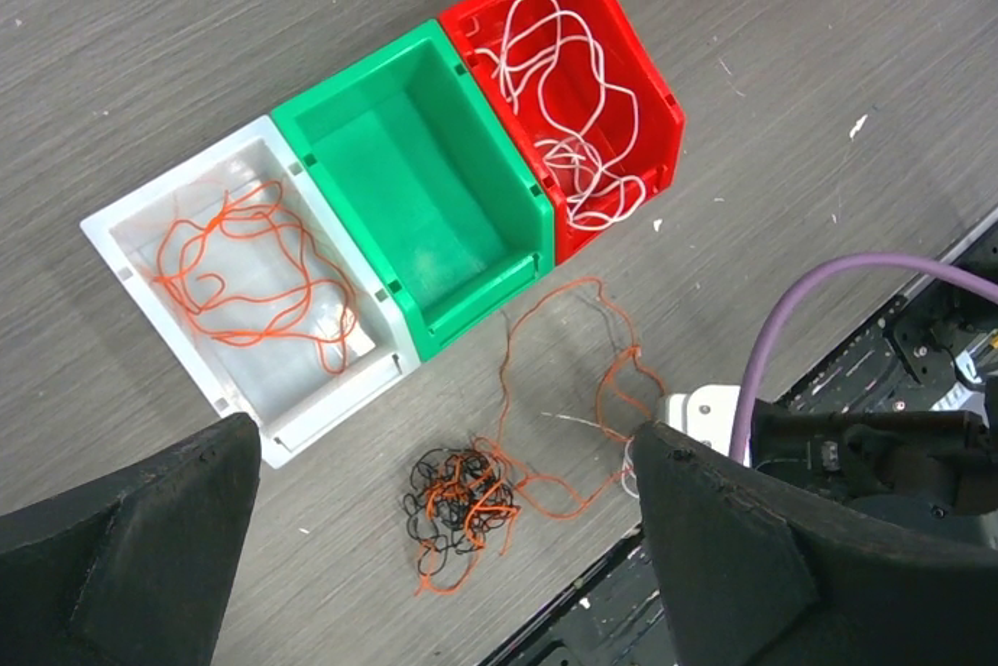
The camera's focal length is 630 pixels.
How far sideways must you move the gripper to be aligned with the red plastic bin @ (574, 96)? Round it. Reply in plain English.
The sideways correction needed to align the end effector with the red plastic bin @ (574, 96) is 4 inches to the right.
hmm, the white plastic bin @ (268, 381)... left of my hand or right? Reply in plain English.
Compared with the jaws, the white plastic bin @ (268, 381) is off to the left.
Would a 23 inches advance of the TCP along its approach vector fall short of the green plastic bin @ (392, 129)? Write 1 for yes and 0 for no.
0
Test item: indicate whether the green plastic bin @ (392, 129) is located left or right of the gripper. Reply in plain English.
To center on the green plastic bin @ (392, 129), the arm must translate left.
